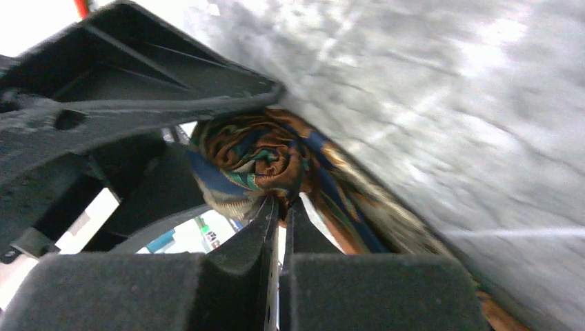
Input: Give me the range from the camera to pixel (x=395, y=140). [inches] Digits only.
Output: 4
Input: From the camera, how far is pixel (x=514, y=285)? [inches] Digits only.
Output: 4
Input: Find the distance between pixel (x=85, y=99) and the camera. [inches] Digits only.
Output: 5
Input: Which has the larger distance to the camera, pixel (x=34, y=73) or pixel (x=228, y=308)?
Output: pixel (x=34, y=73)
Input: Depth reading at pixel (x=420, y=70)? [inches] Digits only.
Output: 3
